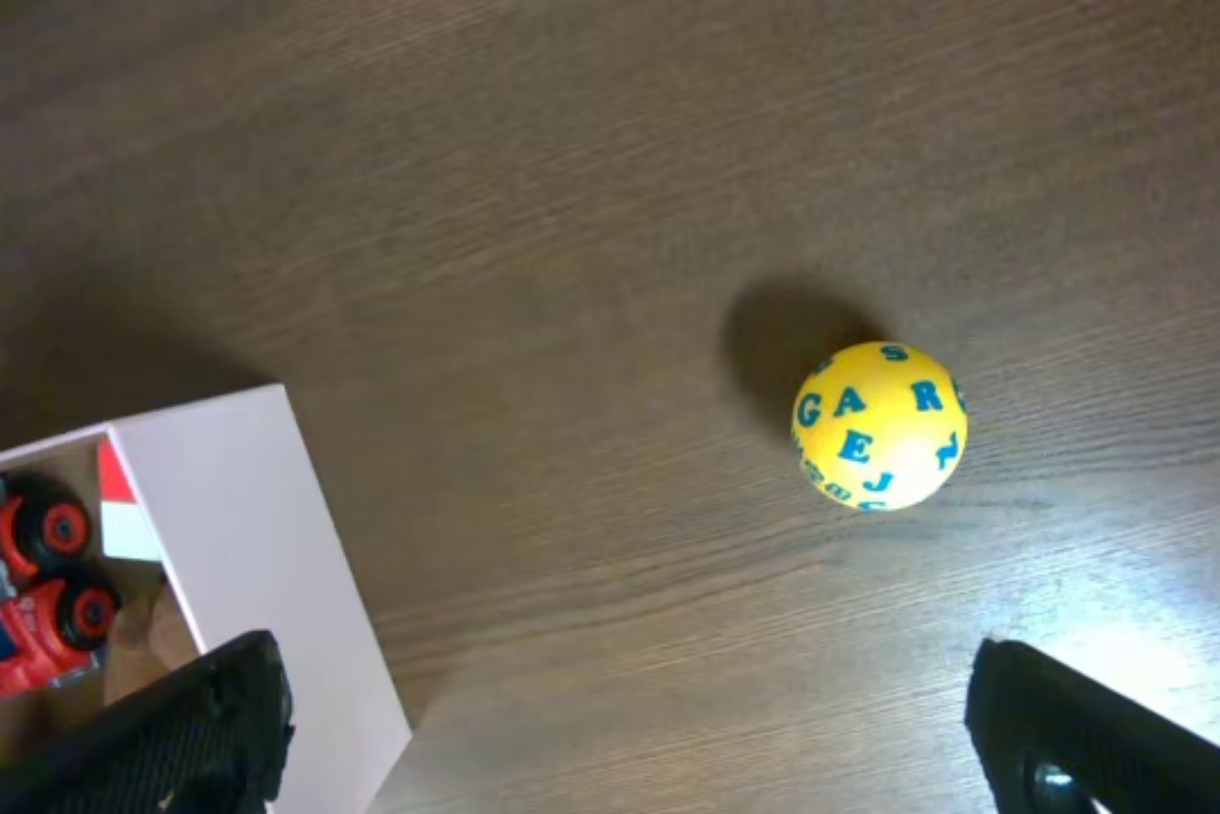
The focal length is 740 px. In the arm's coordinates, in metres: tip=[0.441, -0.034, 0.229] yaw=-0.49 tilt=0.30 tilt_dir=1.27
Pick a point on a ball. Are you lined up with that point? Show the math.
Ball: pixel (877, 433)
Going straight down, the gripper lands at: (672, 414)
Error right in the image ≈ 0.074 m
Error up in the image ≈ 0.003 m
Image right, in the arm's axes = (cos(yaw), sin(yaw)) = (cos(-0.49), sin(-0.49)) = (0.882, -0.471)
Image up, in the arm's axes = (-sin(yaw), cos(yaw)) = (0.471, 0.882)
Move = error right × image right + error up × image up = 0.074 × (0.882, -0.471) + 0.003 × (0.471, 0.882) = (0.067, -0.032) m
Target = tip + move = (0.441, -0.034) + (0.067, -0.032) = (0.508, -0.066) m
Length of the move = √(0.067² + (-0.032)²) = 0.074 m
Lined up (within 0.02 m)? 0.074 ≥ 0.02, so no
